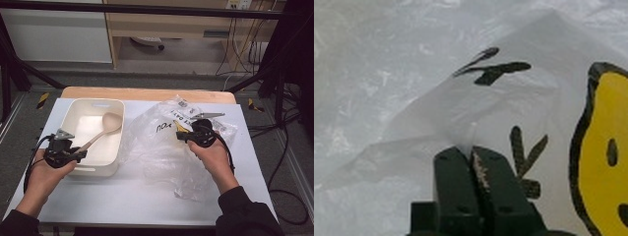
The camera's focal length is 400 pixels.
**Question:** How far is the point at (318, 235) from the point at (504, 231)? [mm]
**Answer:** 169

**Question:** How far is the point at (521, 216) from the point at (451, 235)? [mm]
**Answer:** 14

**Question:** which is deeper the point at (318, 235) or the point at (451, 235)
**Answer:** point at (318, 235)

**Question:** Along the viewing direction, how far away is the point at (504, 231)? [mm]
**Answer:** 75

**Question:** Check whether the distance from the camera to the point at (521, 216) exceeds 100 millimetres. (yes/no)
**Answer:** no

